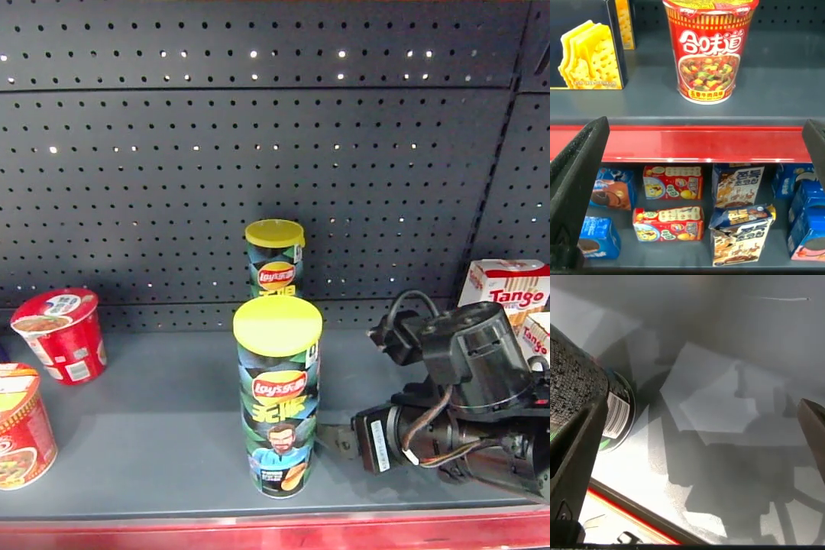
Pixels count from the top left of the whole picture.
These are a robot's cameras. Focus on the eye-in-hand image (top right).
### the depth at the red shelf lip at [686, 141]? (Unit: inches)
Roughly 10.6 inches

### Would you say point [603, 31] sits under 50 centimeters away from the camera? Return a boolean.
True

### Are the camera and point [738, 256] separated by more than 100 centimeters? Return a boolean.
False

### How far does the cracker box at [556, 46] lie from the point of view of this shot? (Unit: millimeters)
Roughly 276 millimeters

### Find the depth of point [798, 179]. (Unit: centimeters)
Roughly 62.0 centimeters

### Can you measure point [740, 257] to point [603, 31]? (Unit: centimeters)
Roughly 49.0 centimeters

